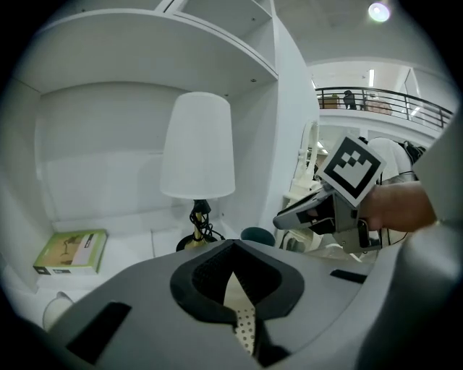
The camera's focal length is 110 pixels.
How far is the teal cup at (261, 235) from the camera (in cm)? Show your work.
Actual size ~ 7.5 cm
Endpoints: (241, 231), (274, 238)
Size in the image = sqrt((274 - 241)**2 + (238 - 231)**2) = 34 px
Distance = focal length * actual size / size in the image = 110 * 7.5 / 34 = 24.3 cm
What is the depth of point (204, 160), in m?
0.163
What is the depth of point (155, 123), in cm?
28.0
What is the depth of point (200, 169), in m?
0.162
